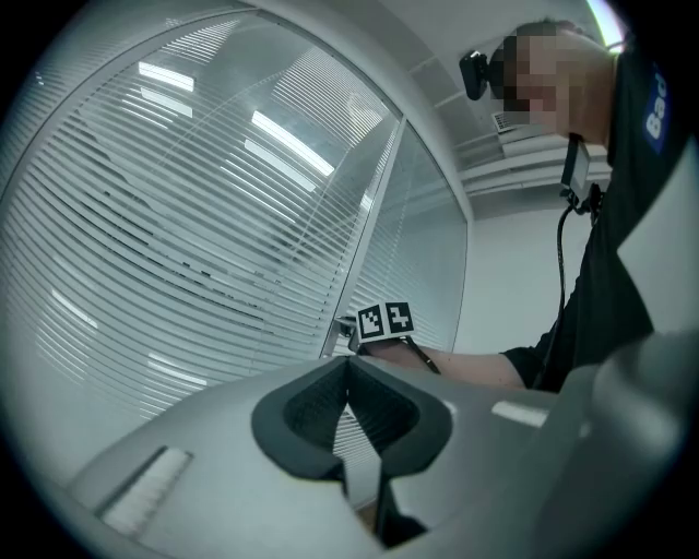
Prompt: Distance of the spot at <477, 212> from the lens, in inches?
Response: 50.4 in

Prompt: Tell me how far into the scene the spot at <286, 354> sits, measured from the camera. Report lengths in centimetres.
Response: 36.6 cm

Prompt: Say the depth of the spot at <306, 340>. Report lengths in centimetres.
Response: 40.0 cm

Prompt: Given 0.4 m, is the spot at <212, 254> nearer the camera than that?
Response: yes

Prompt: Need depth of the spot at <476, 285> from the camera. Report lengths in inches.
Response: 40.1 in

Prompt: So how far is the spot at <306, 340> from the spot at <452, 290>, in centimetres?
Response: 91.5 cm

